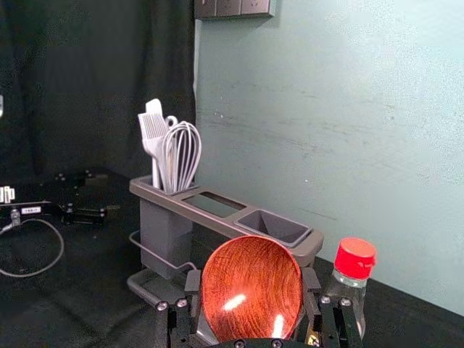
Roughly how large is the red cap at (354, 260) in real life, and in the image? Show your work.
Actual size ≈ 3.5 cm
Edges: (350, 277), (361, 239)
Apparent size = √((361 − 350)² + (277 − 239)²) = 40 px
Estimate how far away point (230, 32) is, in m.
0.859
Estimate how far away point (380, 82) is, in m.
0.665
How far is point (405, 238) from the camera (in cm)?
70.2
